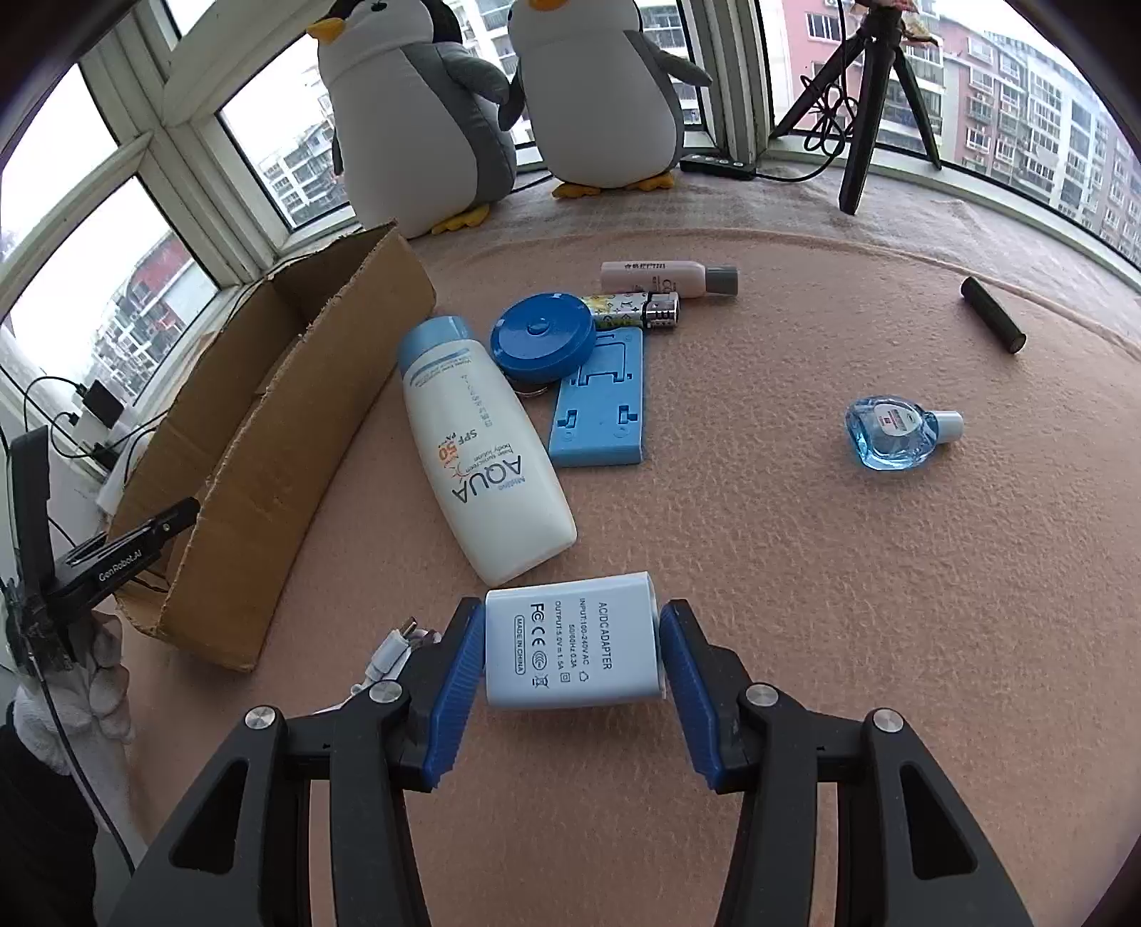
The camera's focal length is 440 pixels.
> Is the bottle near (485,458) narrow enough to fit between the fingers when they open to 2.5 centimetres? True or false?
false
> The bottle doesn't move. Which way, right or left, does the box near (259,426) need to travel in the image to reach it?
right
